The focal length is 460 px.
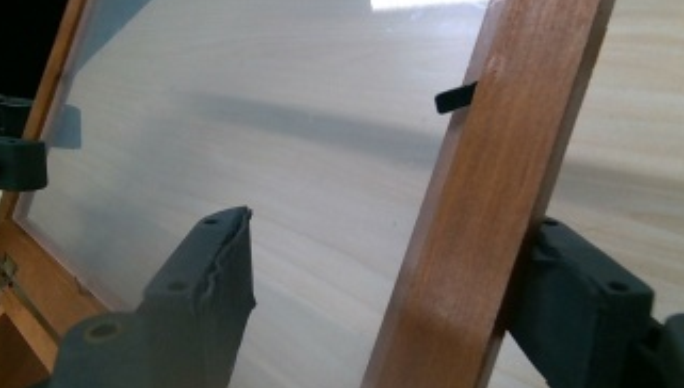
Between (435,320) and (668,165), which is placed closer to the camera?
(435,320)

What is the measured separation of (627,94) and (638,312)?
15.8 centimetres

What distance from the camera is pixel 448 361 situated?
0.256 feet

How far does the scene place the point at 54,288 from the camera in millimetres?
194

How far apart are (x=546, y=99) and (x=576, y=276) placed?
0.03 m

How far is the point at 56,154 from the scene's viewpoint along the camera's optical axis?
23.6 centimetres

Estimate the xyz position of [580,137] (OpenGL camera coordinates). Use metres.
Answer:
(0.097, 0.023, -0.190)

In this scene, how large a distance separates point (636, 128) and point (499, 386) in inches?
4.49

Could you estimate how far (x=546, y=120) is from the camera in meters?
0.08

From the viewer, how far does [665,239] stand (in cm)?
15.3

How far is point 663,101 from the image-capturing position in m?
0.18

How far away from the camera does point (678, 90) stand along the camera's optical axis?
0.18 m

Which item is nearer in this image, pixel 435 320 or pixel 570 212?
pixel 435 320

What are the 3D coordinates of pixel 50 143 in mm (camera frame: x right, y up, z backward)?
(-154, 26, -241)

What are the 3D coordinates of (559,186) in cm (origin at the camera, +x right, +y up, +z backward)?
(8.4, 0.3, -18.1)

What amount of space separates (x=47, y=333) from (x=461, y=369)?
16.4 centimetres

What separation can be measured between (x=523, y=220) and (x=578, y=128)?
5.49 inches

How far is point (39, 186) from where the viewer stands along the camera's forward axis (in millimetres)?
210

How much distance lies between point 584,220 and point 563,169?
0.03m

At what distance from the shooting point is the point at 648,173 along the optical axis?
169 mm
